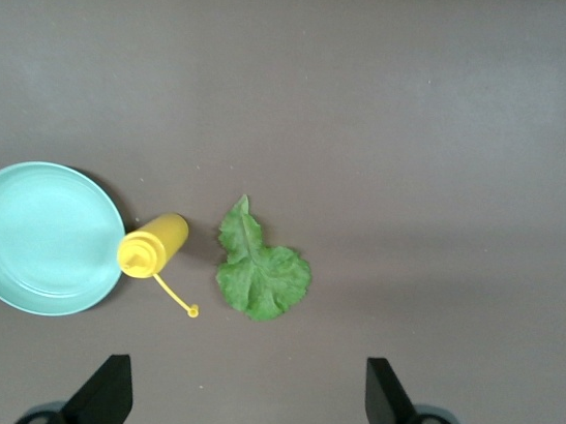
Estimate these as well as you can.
Prompt: Okay, the ruffled green lettuce leaf at (261, 271) versus the yellow squeeze bottle at (151, 245): which one's closer to the camera?
Response: The yellow squeeze bottle.

Prompt: the depth at the mint green plate at (37, 234)?
Response: 513 mm.

Prompt: How far is the brown bench at (411, 106) from where the picture was taken?
Response: 518 mm.

Prompt: Camera-to-pixel (410, 252) range?
Response: 549 mm.

Prompt: Report the depth value at pixel (391, 335).
Response: 567 mm.

